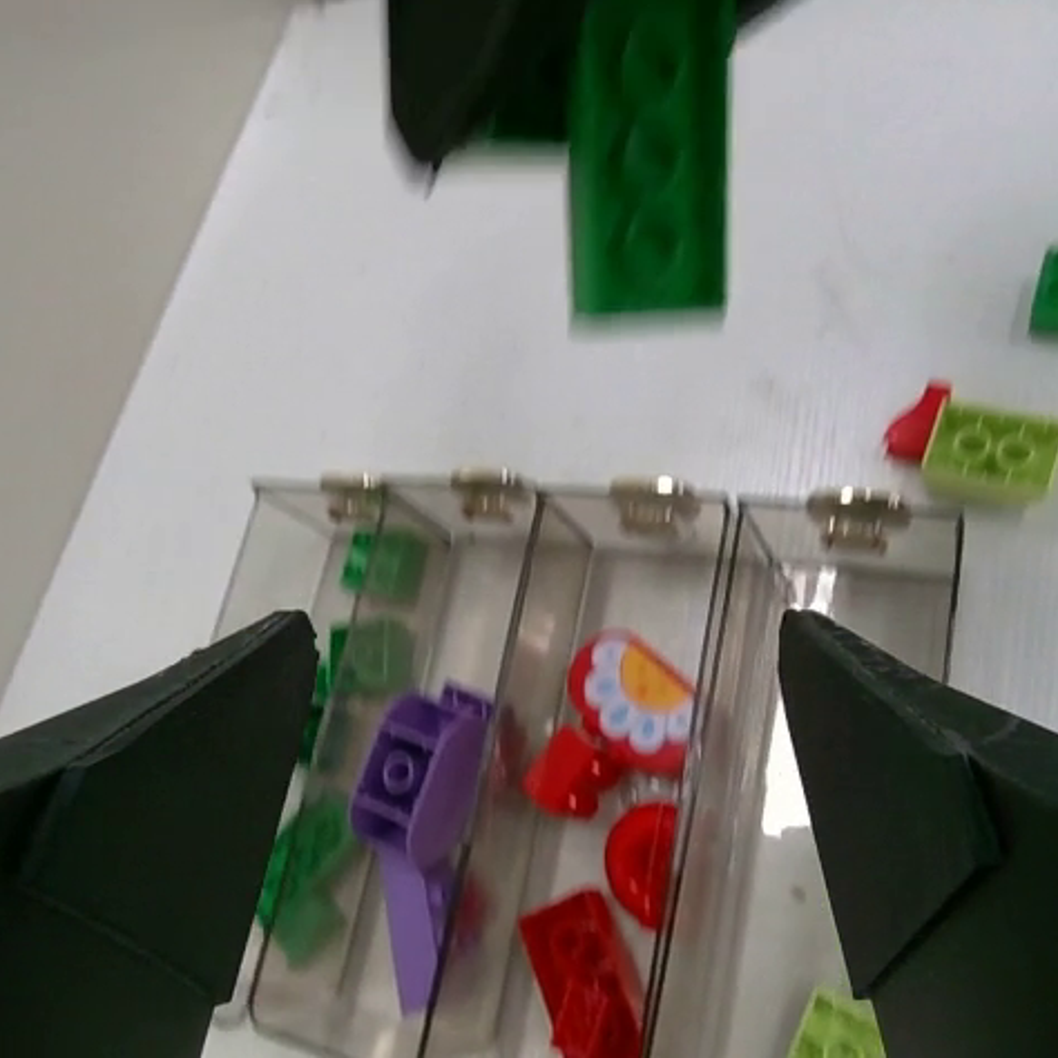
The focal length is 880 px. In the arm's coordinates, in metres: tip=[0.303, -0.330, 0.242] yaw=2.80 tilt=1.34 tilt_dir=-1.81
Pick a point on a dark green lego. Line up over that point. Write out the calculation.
Dark green lego: pixel (648, 132)
Where the gripper would land: (790, 802)
Error right in the picture: about 0.030 m, ignoring height (the point only appears left of the landing spot because of the viewpoint)
Error up in the picture: about 0.087 m
Picture right, in the arm's axes = (cos(yaw), sin(yaw)) = (cos(2.80), sin(2.80)) = (-0.942, 0.335)
Picture up, in the arm's axes = (-sin(yaw), cos(yaw)) = (-0.335, -0.942)
Move = error right * picture right + error up * picture up = 0.030 * (-0.942, 0.335) + 0.087 * (-0.335, -0.942) = (-0.057, -0.072) m
Target = tip + move = (0.303, -0.330) + (-0.057, -0.072) = (0.246, -0.402) m
Distance to move = sqrt((-0.057)^2 + (-0.072)^2) = 0.092 m
Lined up already (within 0.02 m)? 0.092 >= 0.02, so no
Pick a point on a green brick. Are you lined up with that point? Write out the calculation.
Green brick: pixel (996, 456)
Where the gripper would land: (790, 802)
Error right in the picture: about 0.098 m
Error up in the picture: about 0.126 m
Picture right, in the arm's axes = (cos(yaw), sin(yaw)) = (cos(2.80), sin(2.80)) = (-0.942, 0.335)
Picture up, in the arm's axes = (-sin(yaw), cos(yaw)) = (-0.335, -0.942)
Move = error right * picture right + error up * picture up = 0.098 * (-0.942, 0.335) + 0.126 * (-0.335, -0.942) = (-0.135, -0.086) m
Target = tip + move = (0.303, -0.330) + (-0.135, -0.086) = (0.168, -0.416) m
Distance to move = sqrt((-0.135)^2 + (-0.086)^2) = 0.160 m
Lined up (within 0.02 m)? 0.160 >= 0.02, so no
